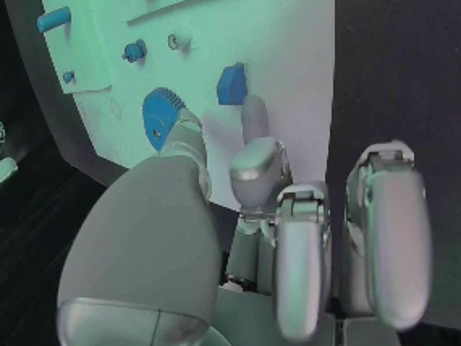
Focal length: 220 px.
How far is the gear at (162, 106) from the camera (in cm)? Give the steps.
Physical span ≈ 4.2 cm
Edges: (147, 134), (171, 90)
Span in pixels = √((171 − 147)² + (134 − 90)²) = 50 px
Distance = focal length × physical span ÷ span in pixels = 220 × 4.2 ÷ 50 = 18.5 cm
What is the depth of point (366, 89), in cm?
10.7
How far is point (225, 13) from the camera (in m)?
0.129
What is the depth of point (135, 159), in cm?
28.1
